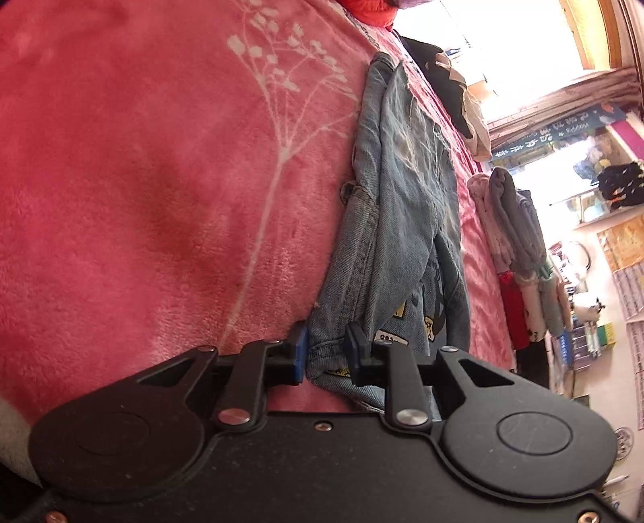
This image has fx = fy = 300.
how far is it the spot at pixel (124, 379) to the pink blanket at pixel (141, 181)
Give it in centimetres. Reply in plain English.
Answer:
distance from the spot at pixel (124, 379) to the pink blanket at pixel (141, 181) is roughly 6.4 centimetres
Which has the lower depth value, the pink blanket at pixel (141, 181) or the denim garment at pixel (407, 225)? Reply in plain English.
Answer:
Of the pink blanket at pixel (141, 181) and the denim garment at pixel (407, 225), the shallower in depth is the pink blanket.
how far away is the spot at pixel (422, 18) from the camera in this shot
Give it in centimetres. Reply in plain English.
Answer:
The camera sees the spot at pixel (422, 18) at a depth of 228.4 centimetres.
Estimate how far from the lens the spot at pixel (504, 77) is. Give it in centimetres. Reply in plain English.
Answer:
In camera coordinates, the spot at pixel (504, 77) has a depth of 239.5 centimetres.
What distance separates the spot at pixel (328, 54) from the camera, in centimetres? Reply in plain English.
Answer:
The spot at pixel (328, 54) sits 23.8 centimetres from the camera.
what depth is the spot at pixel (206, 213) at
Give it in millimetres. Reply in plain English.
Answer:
The spot at pixel (206, 213) lies at roughly 105 millimetres from the camera.
